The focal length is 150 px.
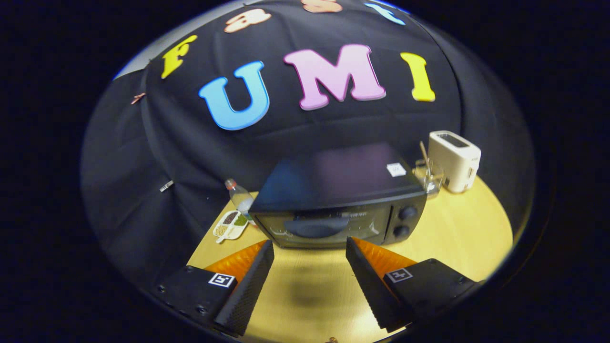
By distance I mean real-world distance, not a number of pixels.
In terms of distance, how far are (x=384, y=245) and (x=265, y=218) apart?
28.0 centimetres

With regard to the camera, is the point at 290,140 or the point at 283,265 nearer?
the point at 283,265

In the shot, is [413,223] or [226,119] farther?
[226,119]

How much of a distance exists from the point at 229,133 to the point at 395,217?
78.7cm

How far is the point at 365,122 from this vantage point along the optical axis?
63.4cm

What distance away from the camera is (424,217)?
0.311 meters

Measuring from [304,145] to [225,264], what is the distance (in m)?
0.668

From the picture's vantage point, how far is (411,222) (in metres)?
0.235

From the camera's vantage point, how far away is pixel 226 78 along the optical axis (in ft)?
1.650

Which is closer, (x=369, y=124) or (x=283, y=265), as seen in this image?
(x=283, y=265)

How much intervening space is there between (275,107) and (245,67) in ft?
0.952

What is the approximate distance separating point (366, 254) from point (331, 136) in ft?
2.102

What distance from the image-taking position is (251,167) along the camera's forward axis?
2.580 feet

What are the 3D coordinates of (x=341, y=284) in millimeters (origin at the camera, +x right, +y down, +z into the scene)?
(68, 269, 237)

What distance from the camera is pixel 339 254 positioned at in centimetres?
31.9

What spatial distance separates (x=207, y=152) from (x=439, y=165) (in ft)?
3.445

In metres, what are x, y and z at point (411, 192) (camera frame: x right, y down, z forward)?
(0.170, 0.034, 0.212)

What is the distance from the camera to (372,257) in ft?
0.329

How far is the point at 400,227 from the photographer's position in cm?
24.7

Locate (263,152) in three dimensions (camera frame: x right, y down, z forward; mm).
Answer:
(-228, -125, 737)

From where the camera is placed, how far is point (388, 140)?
670 mm
